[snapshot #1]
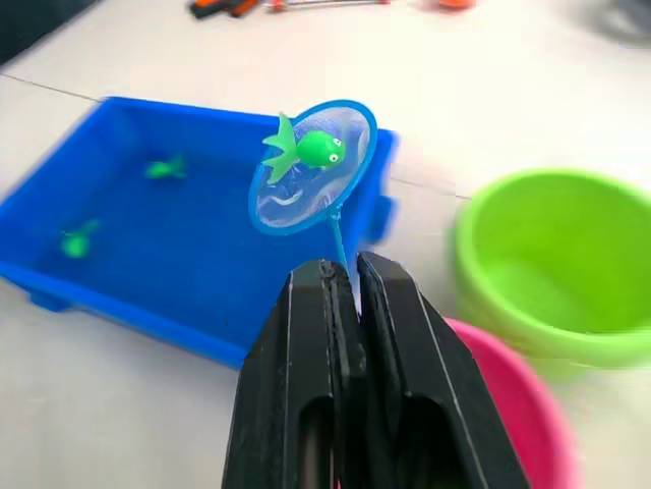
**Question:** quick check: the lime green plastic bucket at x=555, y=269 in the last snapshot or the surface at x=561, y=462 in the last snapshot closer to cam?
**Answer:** surface at x=561, y=462 in the last snapshot

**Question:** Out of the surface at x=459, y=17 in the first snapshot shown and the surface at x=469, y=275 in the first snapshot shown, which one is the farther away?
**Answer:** surface at x=459, y=17 in the first snapshot shown

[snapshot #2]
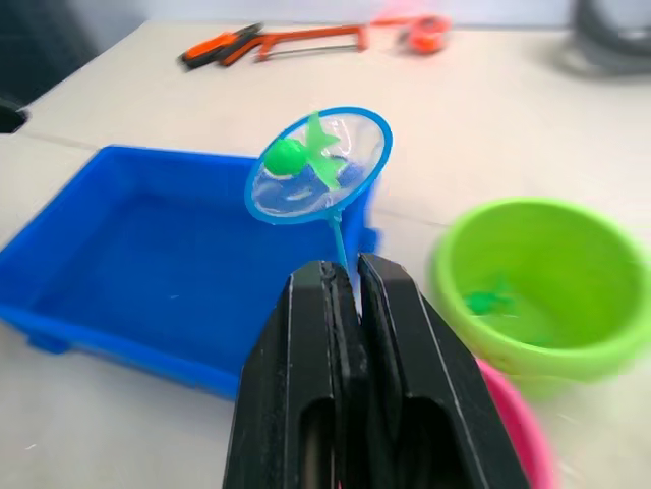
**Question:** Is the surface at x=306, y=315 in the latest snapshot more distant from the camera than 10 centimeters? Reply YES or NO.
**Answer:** NO

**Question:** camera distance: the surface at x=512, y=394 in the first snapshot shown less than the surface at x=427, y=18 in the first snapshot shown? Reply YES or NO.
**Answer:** YES

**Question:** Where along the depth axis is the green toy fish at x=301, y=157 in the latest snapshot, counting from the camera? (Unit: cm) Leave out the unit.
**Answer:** 20.2

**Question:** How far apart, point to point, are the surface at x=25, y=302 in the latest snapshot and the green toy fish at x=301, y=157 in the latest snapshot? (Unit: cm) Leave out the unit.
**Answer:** 30.8

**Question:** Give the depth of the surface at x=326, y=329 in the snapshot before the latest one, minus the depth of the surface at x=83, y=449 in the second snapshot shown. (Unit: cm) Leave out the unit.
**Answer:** -21.6

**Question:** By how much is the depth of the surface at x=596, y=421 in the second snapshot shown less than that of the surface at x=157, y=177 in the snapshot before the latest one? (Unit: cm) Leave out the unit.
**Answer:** 16.4

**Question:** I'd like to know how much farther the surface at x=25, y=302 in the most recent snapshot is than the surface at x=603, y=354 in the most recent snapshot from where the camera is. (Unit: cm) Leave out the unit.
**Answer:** 15.0

